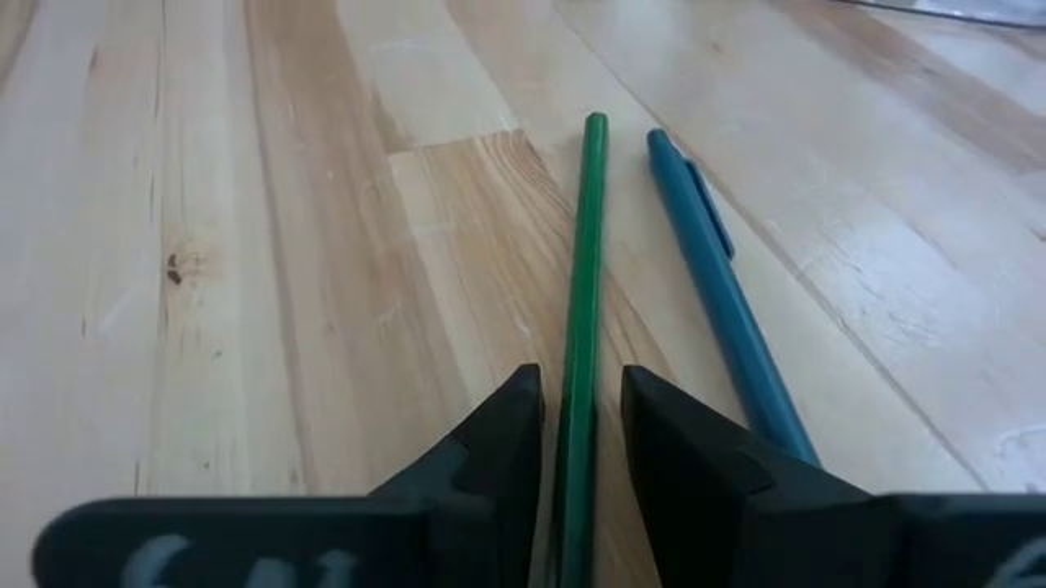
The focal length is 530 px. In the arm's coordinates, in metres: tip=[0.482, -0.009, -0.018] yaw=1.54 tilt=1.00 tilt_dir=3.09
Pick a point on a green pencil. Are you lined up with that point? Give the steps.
Green pencil: pixel (584, 278)
Spot straight below the gripper: (577, 391)
Gap right in the picture ≈ 0.001 m
Gap up in the picture ≈ 0.013 m
Picture right, in the arm's axes = (cos(yaw), sin(yaw)) = (cos(1.54), sin(1.54)) = (0.031, 1.000)
Picture up, in the arm's axes = (-sin(yaw), cos(yaw)) = (-1.000, 0.031)
Move = gap right × picture right + gap up × picture up = 0.001 × (0.031, 1.000) + 0.013 × (-1.000, 0.031) = (-0.013, 0.001) m
New position = tip + move = (0.482, -0.009) + (-0.013, 0.001) = (0.469, -0.008) m
Distance to move = √((-0.013)² + 0.001²) = 0.013 m
Lined up (within 0.02 m)? 0.013 < 0.02, so yes
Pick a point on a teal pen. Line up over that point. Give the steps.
Teal pen: pixel (715, 278)
Spot straight below the gripper: (577, 391)
Gap right in the picture ≈ 0.025 m
Gap up in the picture ≈ 0.012 m
Picture right, in the arm's axes = (cos(yaw), sin(yaw)) = (cos(1.54), sin(1.54)) = (0.031, 1.000)
Picture up, in the arm's axes = (-sin(yaw), cos(yaw)) = (-1.000, 0.031)
Move = gap right × picture right + gap up × picture up = 0.025 × (0.031, 1.000) + 0.012 × (-1.000, 0.031) = (-0.011, 0.025) m
New position = tip + move = (0.482, -0.009) + (-0.011, 0.025) = (0.471, 0.016) m
Distance to move = √((-0.011)² + 0.025²) = 0.027 m
Lined up before the move (within 0.02 m)? 0.027 ≥ 0.02, so no
